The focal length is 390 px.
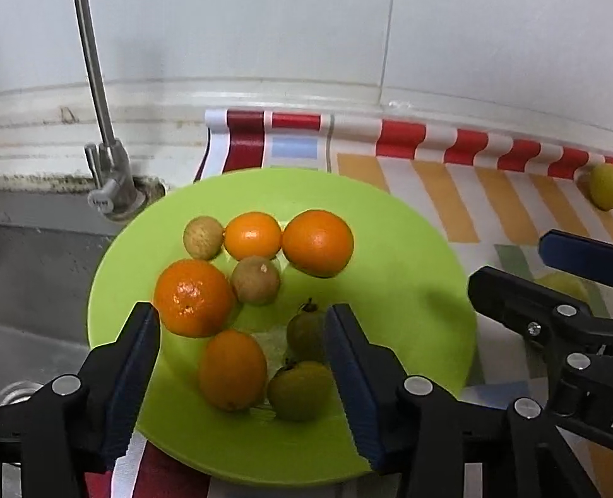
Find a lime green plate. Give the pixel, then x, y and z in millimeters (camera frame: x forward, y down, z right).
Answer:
(404, 239), at (255, -5, 66)

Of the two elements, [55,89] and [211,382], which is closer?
[211,382]

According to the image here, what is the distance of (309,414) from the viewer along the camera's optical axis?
165 mm

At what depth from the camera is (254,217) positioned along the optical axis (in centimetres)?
22.9

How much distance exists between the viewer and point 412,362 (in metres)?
0.195

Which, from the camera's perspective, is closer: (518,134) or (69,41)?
(69,41)

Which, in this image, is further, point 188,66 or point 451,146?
point 451,146

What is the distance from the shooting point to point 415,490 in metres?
0.056

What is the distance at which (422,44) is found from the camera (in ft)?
0.977

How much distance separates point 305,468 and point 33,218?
298 millimetres

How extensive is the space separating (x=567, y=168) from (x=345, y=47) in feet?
0.914

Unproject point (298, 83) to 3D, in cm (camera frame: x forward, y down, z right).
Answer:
(32.5, -14.7, -0.4)

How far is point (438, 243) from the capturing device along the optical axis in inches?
9.77

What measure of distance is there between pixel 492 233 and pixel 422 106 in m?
0.136

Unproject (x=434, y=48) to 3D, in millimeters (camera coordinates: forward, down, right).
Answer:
(300, -172, 120)

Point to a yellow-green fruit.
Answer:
[607,185]

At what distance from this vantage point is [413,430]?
7.4 cm

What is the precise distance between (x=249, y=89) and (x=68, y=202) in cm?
19.4

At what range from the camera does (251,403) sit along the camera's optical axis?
167 millimetres
